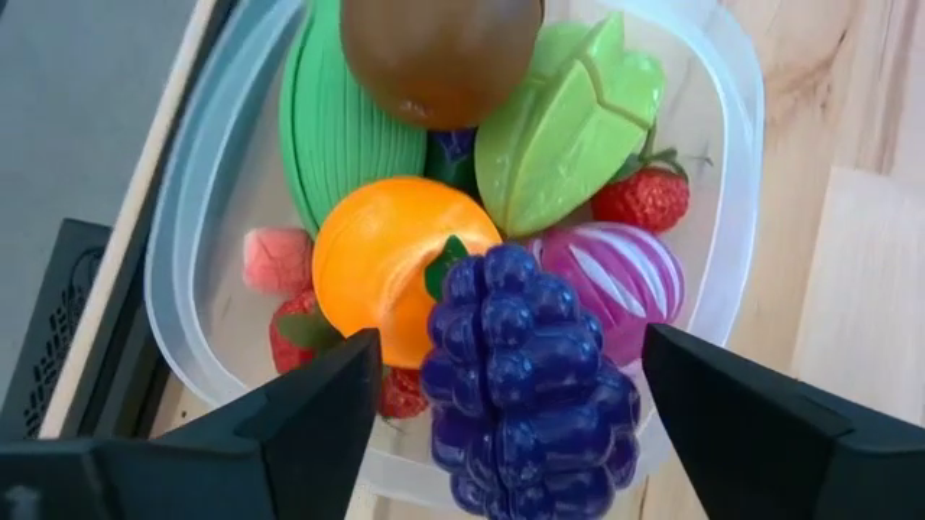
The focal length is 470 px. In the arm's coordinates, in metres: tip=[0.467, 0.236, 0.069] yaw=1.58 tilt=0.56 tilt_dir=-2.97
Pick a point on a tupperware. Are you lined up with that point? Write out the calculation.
Tupperware: pixel (723, 247)
Spot straight below the gripper: (510, 346)
Error right in the image ≈ 0.061 m
Error up in the image ≈ 0.029 m
Image right, in the arm's axes = (cos(yaw), sin(yaw)) = (cos(1.58), sin(1.58)) = (-0.009, 1.000)
Image up, in the arm's axes = (-sin(yaw), cos(yaw)) = (-1.000, -0.009)
Move = error right × image right + error up × image up = 0.061 × (-0.009, 1.000) + 0.029 × (-1.000, -0.009) = (-0.030, 0.061) m
Target = tip + move = (0.467, 0.236) + (-0.030, 0.061) = (0.437, 0.297) m
Length of the move = √((-0.030)² + 0.061²) = 0.068 m
Lined up (within 0.02 m)? 0.068 ≥ 0.02, so no
